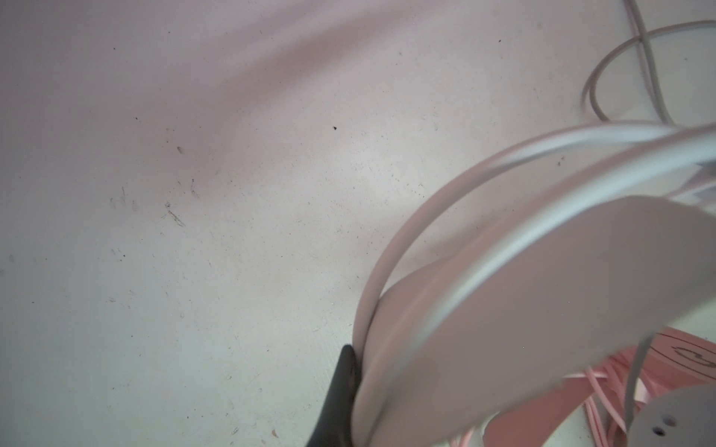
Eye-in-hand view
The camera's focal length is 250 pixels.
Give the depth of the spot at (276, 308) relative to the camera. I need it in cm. 21.8cm
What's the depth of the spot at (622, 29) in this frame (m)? 0.208m
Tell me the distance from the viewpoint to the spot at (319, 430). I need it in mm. 61mm
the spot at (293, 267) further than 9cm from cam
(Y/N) Y
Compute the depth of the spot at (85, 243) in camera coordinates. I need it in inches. 8.2in
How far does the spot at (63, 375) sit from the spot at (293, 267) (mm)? 219mm
